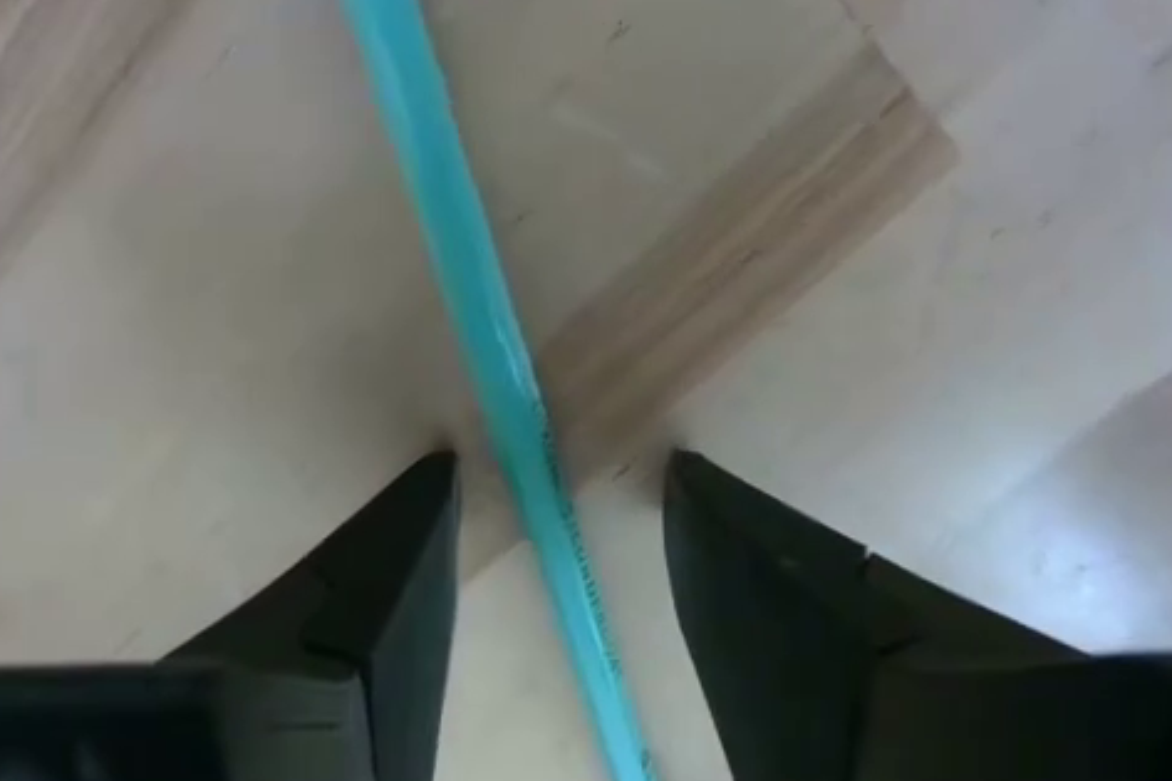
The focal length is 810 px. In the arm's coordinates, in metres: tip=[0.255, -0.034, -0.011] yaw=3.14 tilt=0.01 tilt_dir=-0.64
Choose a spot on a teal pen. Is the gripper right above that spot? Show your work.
Teal pen: at (464, 330)
Where the gripper would land: (576, 480)
Error right in the image ~ -0.014 m
Error up in the image ~ 0.022 m
Image right, in the arm's axes = (cos(yaw), sin(yaw)) = (cos(3.14), sin(3.14)) = (-1.000, 0.002)
Image up, in the arm's axes = (-sin(yaw), cos(yaw)) = (-0.002, -1.000)
Move = error right * image right + error up * image up = -0.014 * (-1.000, 0.002) + 0.022 * (-0.002, -1.000) = (0.014, -0.022) m
New position = tip + move = (0.255, -0.034) + (0.014, -0.022) = (0.269, -0.056) m
Length of the move = sqrt(0.014**2 + (-0.022)**2) = 0.026 m
Lined up (within 0.02 m)? 0.026 >= 0.02, so no
